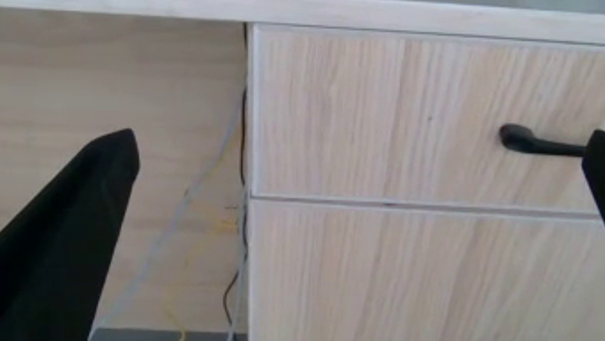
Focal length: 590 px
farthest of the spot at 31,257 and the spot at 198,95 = the spot at 198,95
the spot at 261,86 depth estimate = 34.2 centimeters
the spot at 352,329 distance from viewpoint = 48.6 centimeters
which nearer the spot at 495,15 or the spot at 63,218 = the spot at 63,218
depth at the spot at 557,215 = 40.9 centimeters
